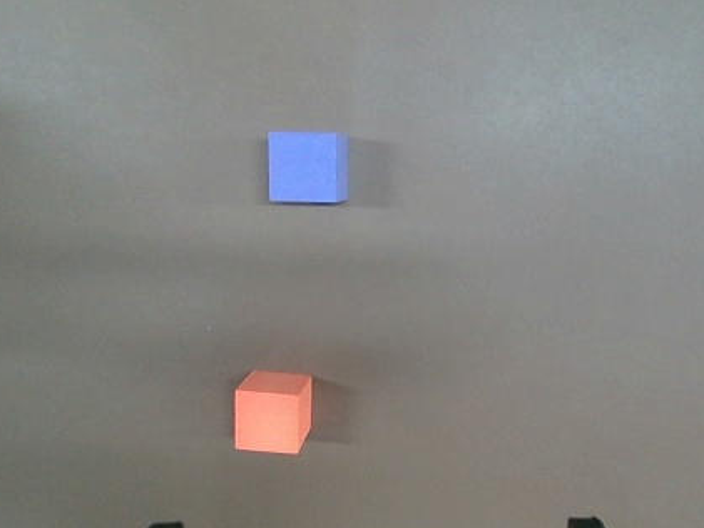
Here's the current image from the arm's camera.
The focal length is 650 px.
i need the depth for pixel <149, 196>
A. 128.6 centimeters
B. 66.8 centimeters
B
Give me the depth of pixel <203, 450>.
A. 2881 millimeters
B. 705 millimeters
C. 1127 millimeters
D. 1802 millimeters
B
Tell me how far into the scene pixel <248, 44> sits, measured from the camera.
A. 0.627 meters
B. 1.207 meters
A
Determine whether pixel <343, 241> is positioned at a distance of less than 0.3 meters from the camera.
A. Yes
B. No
B
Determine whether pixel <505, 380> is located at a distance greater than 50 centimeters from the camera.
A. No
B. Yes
B
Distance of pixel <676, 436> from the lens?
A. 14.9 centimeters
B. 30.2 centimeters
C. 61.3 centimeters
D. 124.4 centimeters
C
